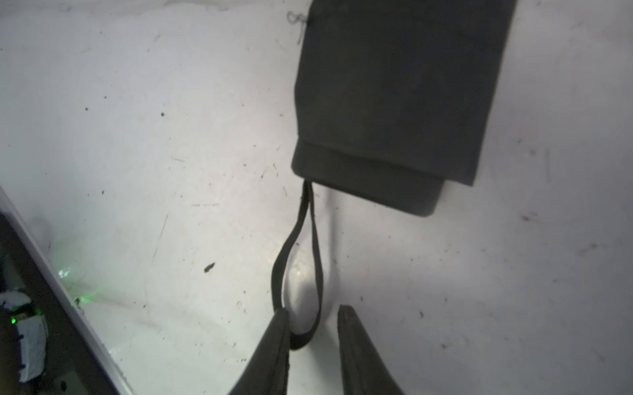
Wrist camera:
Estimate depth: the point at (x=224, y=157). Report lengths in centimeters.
11.9

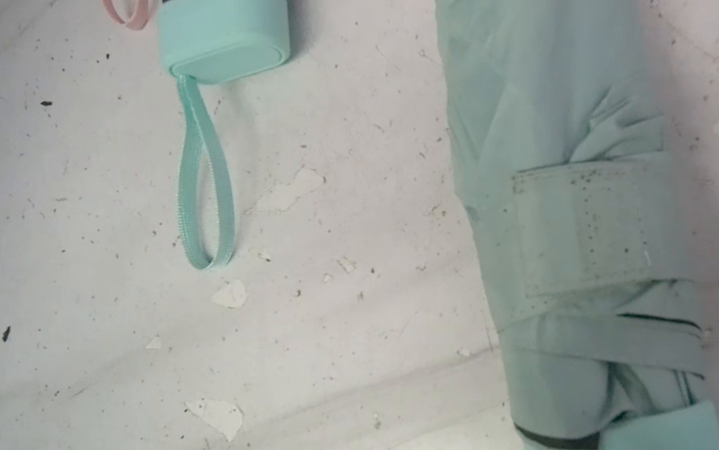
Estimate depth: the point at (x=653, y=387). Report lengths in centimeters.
12.6

